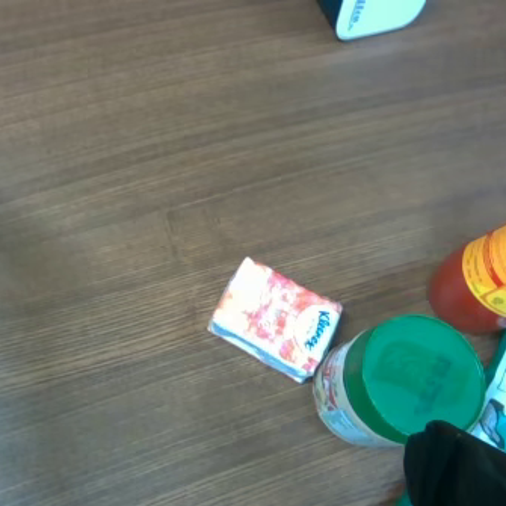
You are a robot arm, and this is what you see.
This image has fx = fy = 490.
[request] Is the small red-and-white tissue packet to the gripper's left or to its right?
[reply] Right
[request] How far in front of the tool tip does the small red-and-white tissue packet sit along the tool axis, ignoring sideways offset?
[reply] Roughly 20.0 centimetres
